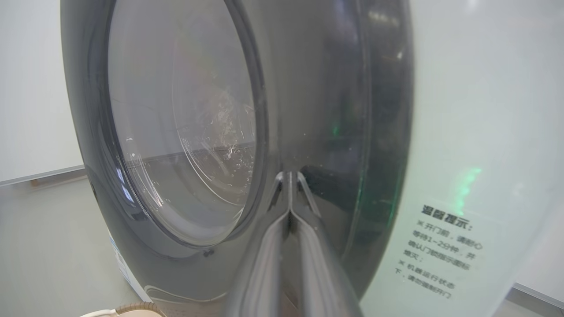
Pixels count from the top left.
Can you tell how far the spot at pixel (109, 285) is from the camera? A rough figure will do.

around 60 centimetres

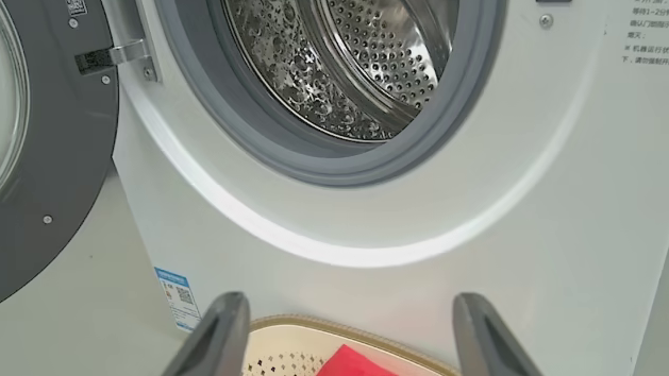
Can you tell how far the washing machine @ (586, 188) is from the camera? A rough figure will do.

around 39 centimetres

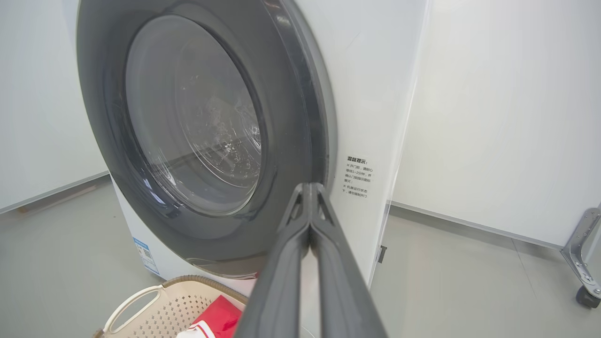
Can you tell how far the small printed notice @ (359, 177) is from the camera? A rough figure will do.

around 28 centimetres

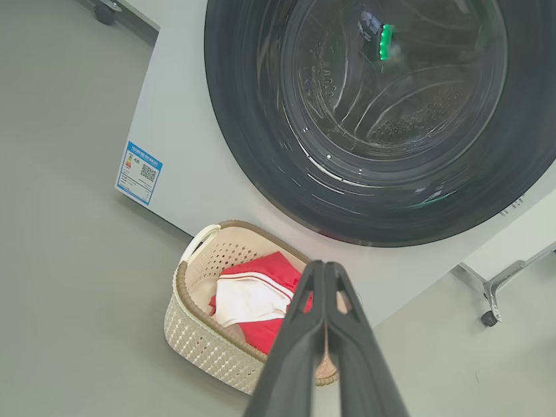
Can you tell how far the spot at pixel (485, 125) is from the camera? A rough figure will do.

around 40 centimetres

